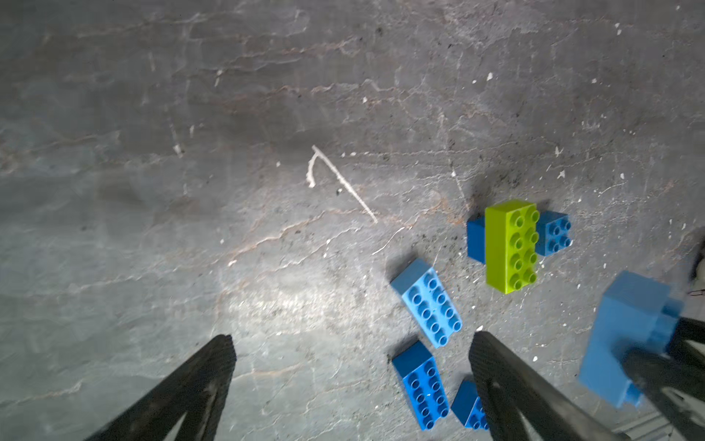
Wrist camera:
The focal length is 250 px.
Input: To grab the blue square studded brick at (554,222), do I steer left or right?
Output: Right.
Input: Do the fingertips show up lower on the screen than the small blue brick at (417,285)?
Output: Yes.
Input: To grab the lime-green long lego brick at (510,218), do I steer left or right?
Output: Right.
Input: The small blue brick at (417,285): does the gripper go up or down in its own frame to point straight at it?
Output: Down.
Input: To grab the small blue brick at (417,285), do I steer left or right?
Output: Right.
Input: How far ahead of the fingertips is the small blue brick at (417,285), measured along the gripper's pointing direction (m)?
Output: About 0.08 m.
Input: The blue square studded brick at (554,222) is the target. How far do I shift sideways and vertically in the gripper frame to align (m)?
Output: 0.19 m right, then 0.03 m down.
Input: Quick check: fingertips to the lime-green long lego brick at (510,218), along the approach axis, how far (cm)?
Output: About 10 cm.
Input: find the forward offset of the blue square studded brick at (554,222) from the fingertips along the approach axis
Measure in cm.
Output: About 14 cm.
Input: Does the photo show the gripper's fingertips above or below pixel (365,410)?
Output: Above.
